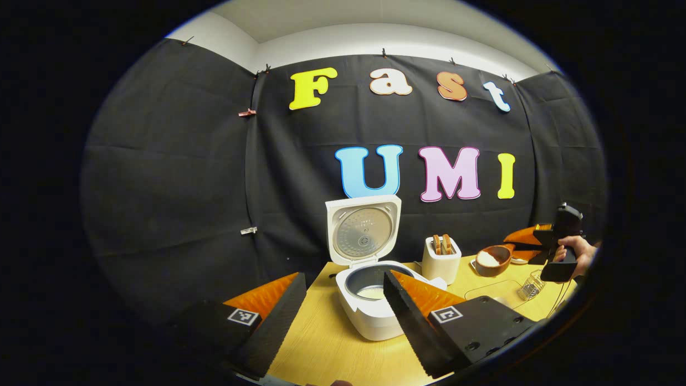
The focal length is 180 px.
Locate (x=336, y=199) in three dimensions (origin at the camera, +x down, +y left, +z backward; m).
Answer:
(0.035, 0.035, -0.885)

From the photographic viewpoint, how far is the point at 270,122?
86.8 cm

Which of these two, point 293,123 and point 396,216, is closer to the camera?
point 396,216

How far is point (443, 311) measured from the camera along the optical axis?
0.204 ft

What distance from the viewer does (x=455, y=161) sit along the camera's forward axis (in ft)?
2.47

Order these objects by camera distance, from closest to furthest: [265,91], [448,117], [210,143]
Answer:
[210,143] → [448,117] → [265,91]

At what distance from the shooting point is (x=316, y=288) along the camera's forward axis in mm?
627

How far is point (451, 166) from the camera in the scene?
2.506 feet

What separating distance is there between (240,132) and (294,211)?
58.8 cm

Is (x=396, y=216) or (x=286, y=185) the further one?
(x=286, y=185)

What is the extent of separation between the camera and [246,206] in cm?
85.3

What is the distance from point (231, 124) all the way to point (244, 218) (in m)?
0.57

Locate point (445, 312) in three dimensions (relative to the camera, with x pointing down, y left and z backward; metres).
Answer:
(0.071, -0.054, -0.060)

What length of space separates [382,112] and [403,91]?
215mm

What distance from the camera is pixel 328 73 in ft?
2.69

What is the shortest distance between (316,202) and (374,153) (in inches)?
15.81

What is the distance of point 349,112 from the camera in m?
0.83

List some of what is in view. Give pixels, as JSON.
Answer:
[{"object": "table", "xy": [339, 345]}, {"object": "spoon", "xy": [491, 260]}, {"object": "rice cooker", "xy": [368, 301]}]
